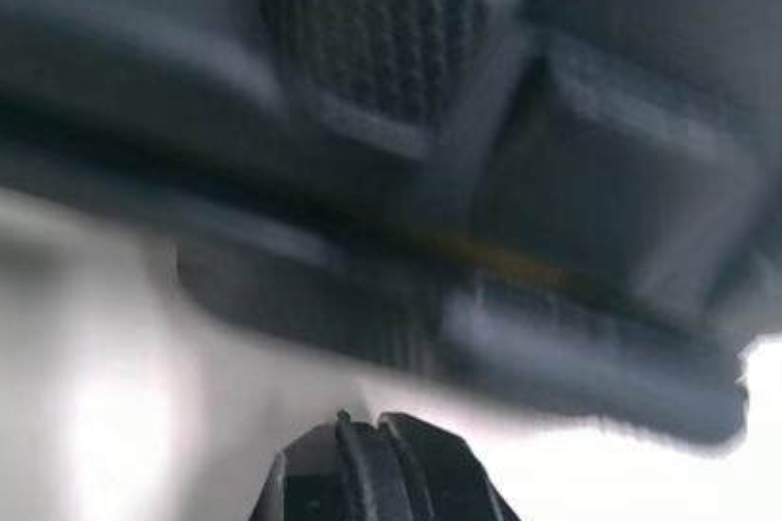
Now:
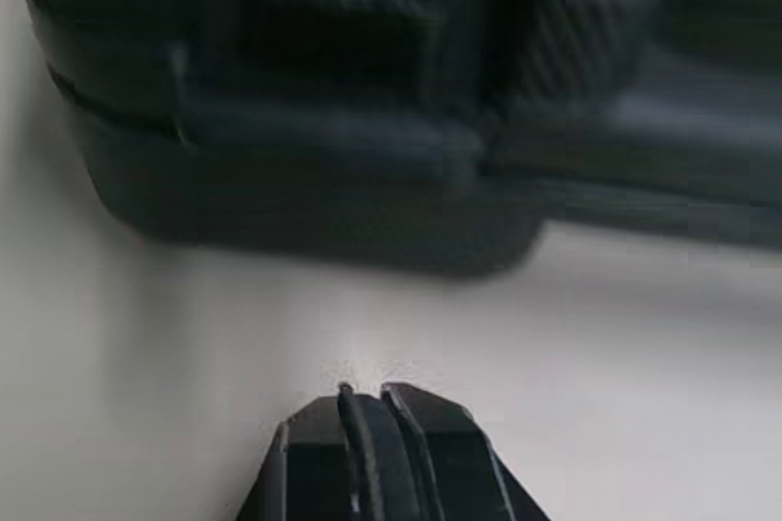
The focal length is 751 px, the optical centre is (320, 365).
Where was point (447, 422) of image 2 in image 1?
on the gripper
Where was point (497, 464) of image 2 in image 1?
on the gripper
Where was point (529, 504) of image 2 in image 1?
on the gripper
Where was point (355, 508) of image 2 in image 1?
on the gripper
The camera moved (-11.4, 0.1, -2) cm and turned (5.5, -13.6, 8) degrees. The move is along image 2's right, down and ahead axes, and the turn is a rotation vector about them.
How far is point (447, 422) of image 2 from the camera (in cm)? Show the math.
In image 1: it moves with the camera, so can't triangulate
Depth ≈ 7.8 cm
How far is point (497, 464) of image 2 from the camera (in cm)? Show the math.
In image 1: it moves with the camera, so can't triangulate
Depth ≈ 7.1 cm
